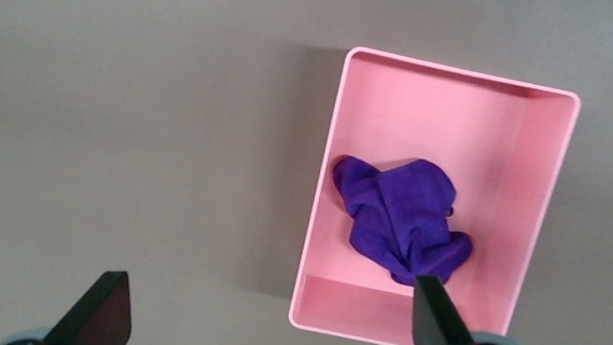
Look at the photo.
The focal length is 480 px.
Operator: What forward distance along the gripper's axis separates the fingertips from the cloth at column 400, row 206?
Robot: roughly 15.5 inches
Operator: How far apart sideways are the gripper tips and the cloth, and in what direction?
Robot: right by 4.8 inches
